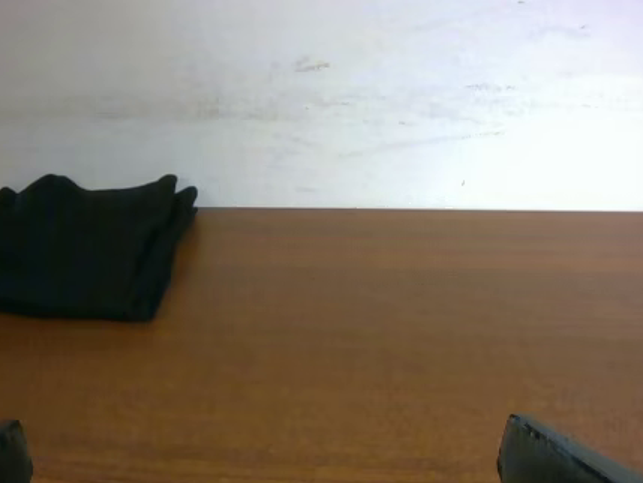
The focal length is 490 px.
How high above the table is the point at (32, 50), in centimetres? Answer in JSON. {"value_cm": 19.9}
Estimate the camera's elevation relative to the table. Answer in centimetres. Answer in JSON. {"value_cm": 25.0}
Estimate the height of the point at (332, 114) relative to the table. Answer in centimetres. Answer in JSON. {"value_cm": 11.7}
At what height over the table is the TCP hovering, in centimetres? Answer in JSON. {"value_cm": 17.3}
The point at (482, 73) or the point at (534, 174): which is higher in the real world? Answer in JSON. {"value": "point at (482, 73)"}
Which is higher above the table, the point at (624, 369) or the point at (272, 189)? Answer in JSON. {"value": "point at (272, 189)"}
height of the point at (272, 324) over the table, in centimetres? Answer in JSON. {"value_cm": 0.0}
